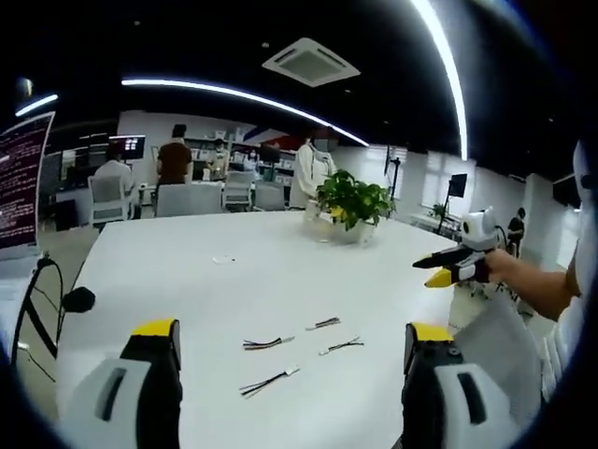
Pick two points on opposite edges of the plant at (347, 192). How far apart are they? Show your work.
Actual span ~ 31.5 cm
Endpoints: (331, 175), (377, 224)
Span in the image = sqrt((377 - 331)**2 + (224 - 175)**2) = 67 px
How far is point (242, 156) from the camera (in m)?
5.240
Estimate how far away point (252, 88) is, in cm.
322.6
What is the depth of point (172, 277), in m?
0.425
